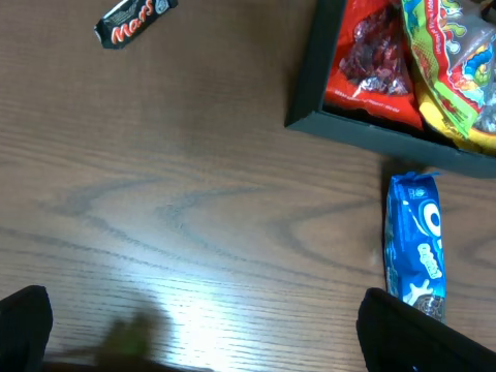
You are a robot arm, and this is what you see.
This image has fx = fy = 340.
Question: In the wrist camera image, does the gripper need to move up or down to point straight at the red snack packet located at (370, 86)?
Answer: Up.

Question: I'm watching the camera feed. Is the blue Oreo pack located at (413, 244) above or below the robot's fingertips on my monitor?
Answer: Above.

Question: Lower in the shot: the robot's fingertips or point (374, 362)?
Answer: Point (374, 362).

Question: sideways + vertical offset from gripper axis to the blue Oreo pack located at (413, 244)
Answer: 19.1cm to the right, 10.6cm down.

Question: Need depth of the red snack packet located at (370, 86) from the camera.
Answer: 29.0cm.

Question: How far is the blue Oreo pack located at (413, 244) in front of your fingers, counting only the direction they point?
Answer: 17.5cm.

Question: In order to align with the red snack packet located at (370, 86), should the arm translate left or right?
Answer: Right.

